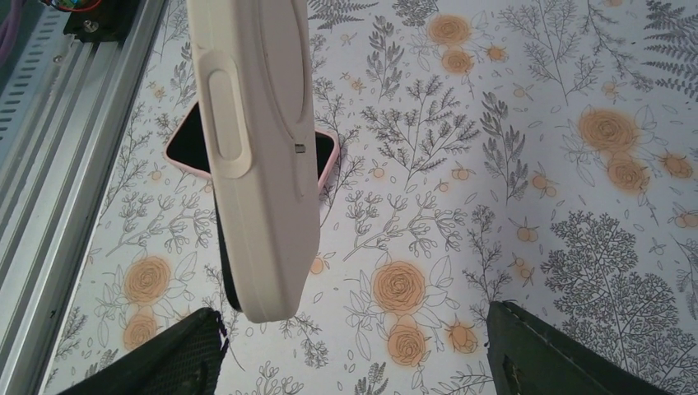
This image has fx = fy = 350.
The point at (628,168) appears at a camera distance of 11 inches.
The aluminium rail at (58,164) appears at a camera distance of 13 inches.
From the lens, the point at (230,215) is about 3 inches away.
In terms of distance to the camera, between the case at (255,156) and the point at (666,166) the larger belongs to the point at (666,166).
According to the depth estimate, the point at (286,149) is 4 inches from the camera.
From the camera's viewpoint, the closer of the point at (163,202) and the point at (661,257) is the point at (661,257).
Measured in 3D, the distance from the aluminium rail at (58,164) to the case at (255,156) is 14 inches.
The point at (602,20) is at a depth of 13 inches.
